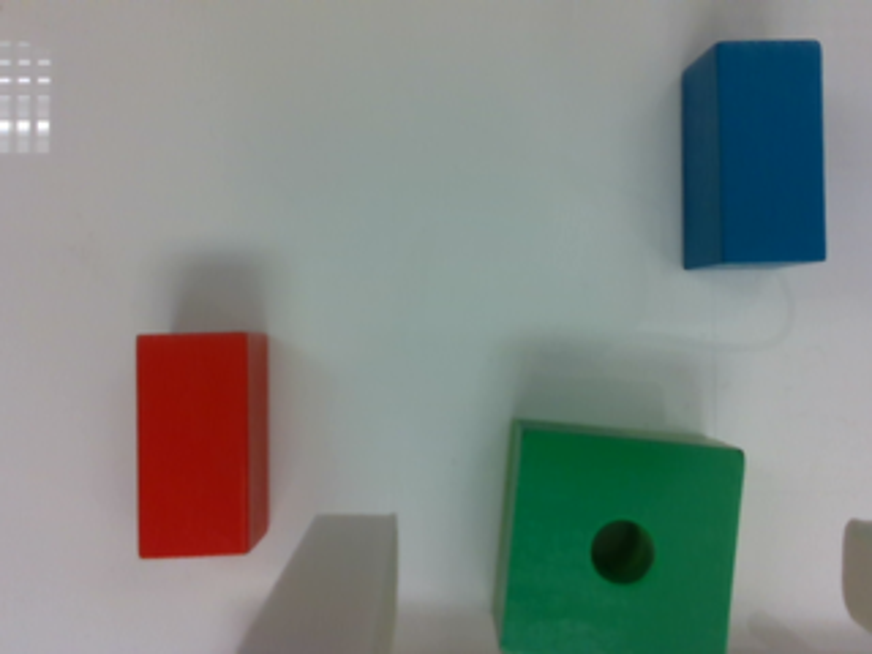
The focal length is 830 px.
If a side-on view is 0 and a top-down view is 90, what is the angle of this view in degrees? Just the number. 89
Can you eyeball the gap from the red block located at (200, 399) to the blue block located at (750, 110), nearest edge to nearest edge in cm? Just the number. 12.5
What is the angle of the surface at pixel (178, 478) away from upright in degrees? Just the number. 89
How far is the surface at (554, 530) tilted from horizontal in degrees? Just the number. 1
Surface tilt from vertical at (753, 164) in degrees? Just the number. 89
